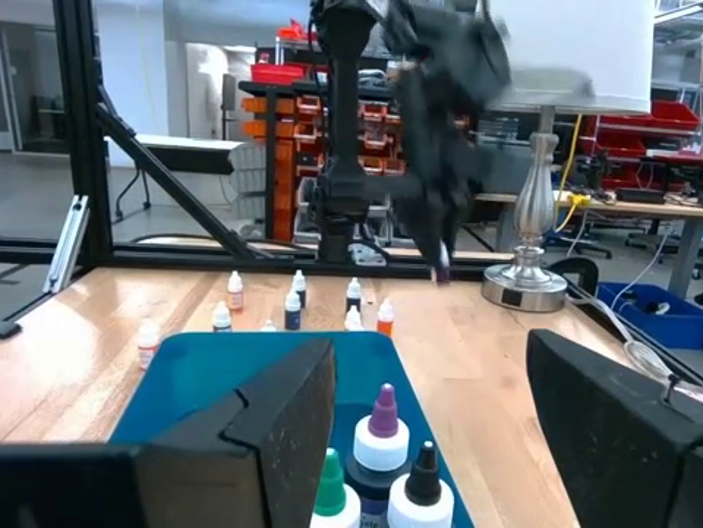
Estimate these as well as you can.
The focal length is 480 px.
**Checking: how far is the bottle at (419, 496) from my camera right now?**
19.7 centimeters

**Checking: how far is the white cap at (387, 310) from my camera right now?**
55.4 centimeters

**how much do we shift the wrist sideways to center the fingers on the white cap at (387, 310)**
1.0 centimeters left

**The bottle at (419, 496): how far above or below the gripper axis, as the wrist camera sees it?**
10.3 centimeters down

